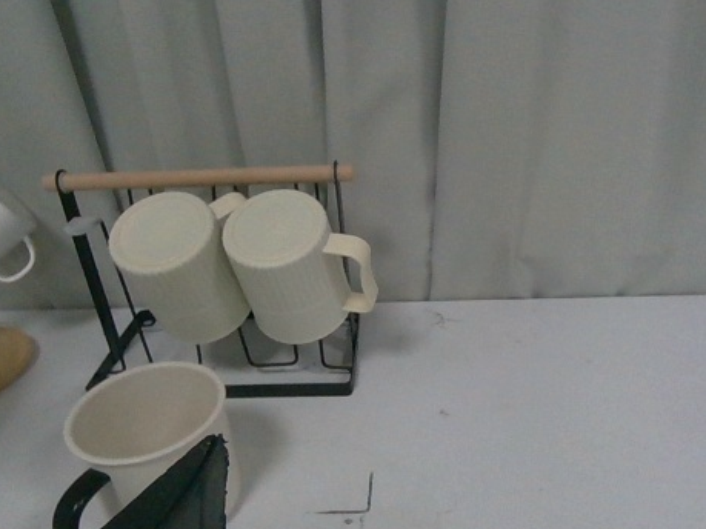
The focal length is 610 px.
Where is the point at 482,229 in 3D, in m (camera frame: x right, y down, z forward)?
(0.122, -0.032, 0.570)

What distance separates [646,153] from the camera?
1.698 ft

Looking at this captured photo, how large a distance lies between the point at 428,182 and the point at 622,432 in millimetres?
266

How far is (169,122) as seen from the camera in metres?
0.523

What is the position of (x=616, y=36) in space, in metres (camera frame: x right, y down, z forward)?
(0.205, -0.178, 0.470)

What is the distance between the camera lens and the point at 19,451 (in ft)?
1.572

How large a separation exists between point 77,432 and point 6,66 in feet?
1.032

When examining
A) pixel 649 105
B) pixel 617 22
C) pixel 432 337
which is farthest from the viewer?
pixel 432 337

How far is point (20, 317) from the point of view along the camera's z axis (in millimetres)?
658

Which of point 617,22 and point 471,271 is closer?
point 617,22

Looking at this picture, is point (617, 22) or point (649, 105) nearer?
point (617, 22)

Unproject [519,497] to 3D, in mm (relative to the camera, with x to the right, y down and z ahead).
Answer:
(113, 159, 401)

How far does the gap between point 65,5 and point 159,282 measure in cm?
25.5

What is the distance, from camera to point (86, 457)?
1.127 feet

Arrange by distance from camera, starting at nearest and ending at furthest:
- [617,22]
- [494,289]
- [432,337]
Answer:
[617,22], [432,337], [494,289]

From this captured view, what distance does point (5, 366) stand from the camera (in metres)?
0.567

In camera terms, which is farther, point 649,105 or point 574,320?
point 574,320

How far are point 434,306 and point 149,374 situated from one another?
30.3 cm

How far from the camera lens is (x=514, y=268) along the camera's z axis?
1.964ft

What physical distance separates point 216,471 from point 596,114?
19.34 inches

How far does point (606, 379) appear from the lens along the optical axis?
1.650 ft

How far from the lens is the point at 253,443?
46.6 cm

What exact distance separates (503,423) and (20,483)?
35.9cm
